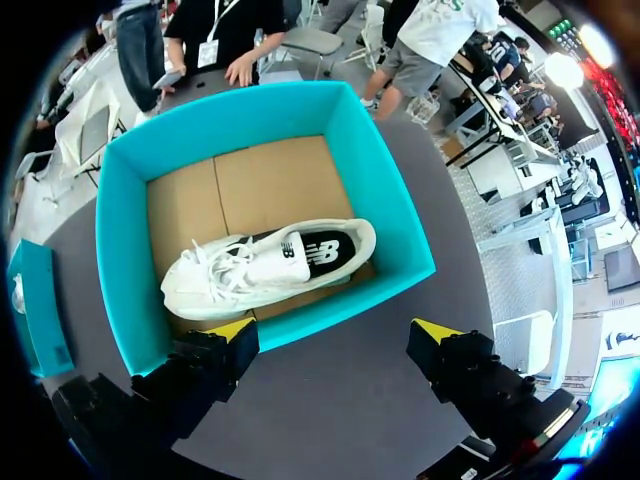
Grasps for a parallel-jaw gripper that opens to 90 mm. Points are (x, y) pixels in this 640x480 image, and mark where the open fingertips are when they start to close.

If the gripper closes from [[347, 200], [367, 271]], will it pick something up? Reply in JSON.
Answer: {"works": false, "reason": "slips"}

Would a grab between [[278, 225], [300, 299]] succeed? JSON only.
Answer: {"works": true}

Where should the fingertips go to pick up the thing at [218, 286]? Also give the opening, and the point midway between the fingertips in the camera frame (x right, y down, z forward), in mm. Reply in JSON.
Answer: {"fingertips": [[272, 225], [299, 298]], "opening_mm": 89, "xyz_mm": [-56, 18, 232]}

